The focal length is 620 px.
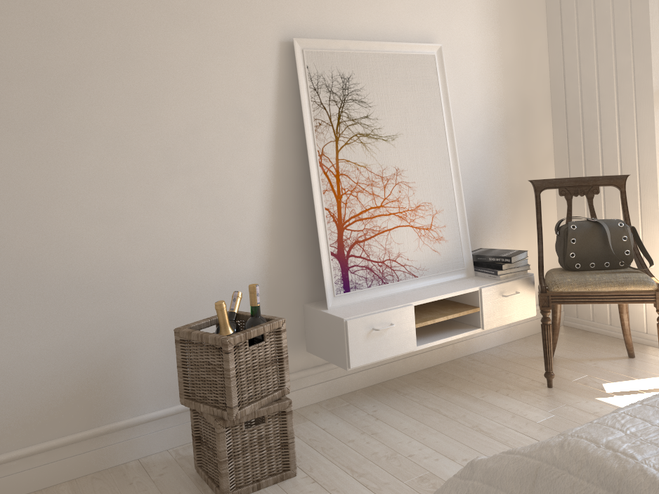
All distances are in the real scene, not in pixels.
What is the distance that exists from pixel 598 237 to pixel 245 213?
159 cm

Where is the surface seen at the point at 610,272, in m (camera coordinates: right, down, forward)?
(1.25, 0.11, 2.80)

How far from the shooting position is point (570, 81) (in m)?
3.40

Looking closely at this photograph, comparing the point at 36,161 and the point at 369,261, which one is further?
the point at 369,261

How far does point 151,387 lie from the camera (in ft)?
8.05

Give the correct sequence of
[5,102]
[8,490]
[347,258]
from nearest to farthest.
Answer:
[5,102] → [8,490] → [347,258]

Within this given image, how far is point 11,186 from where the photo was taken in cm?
212

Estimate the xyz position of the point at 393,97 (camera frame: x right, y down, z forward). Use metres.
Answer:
(0.30, -0.70, 2.87)

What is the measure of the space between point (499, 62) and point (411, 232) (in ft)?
3.76

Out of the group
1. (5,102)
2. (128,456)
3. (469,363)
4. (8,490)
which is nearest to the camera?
(5,102)

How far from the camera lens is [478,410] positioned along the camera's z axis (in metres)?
2.65

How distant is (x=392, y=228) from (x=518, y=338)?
1166mm

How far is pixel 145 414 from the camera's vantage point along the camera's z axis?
96.1 inches

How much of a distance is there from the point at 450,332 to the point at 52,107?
1.91 metres

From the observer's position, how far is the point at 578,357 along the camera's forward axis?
125 inches

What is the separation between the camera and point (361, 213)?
2760mm

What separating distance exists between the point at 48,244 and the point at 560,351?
8.18ft

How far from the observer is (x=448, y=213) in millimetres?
3025

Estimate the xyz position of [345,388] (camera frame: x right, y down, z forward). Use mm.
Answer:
(72, 642, 2917)

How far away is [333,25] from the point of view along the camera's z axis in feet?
8.93

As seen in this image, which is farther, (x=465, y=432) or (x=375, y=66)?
(x=375, y=66)

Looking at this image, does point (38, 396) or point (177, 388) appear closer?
point (38, 396)

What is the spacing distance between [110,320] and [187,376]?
0.40 m
